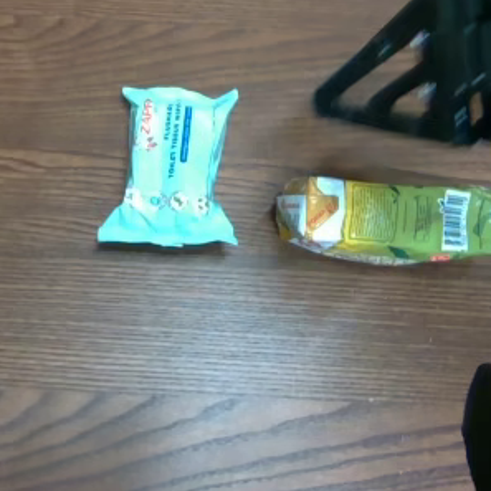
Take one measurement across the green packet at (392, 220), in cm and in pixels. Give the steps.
True size: about 4.6 cm
Edges: (390, 263), (395, 185)
Apparent size = sqrt((395 - 390)^2 + (263 - 185)^2) = 78 px
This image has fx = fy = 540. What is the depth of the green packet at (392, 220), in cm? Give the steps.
Distance = focal length * true size / apparent size = 540 * 4.6 / 78 = 31.8 cm
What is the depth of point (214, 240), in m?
0.336
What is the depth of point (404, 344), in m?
0.339
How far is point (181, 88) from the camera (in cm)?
40.1
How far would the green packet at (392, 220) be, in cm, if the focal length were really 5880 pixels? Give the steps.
Distance = focal length * true size / apparent size = 5880 * 4.6 / 78 = 346.8 cm
